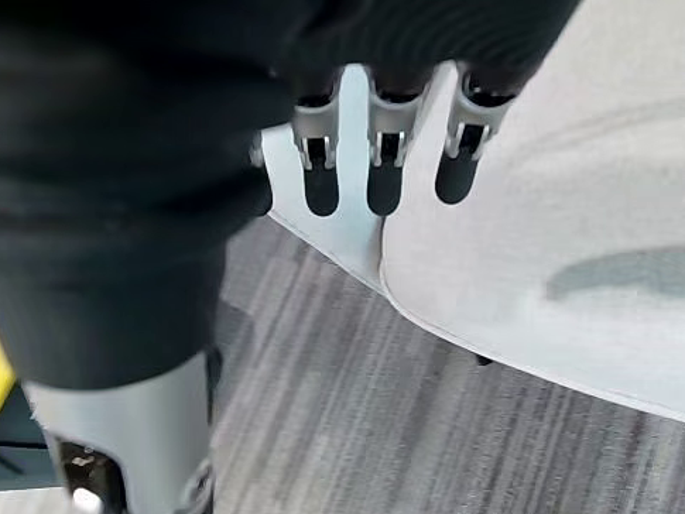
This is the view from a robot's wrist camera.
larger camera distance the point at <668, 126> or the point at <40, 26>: the point at <668, 126>
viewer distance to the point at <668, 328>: 250 millimeters
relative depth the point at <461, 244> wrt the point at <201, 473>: 256 millimeters
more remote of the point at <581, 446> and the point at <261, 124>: the point at <581, 446>
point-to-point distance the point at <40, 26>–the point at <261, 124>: 28 millimeters
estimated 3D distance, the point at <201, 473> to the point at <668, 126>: 306 millimeters
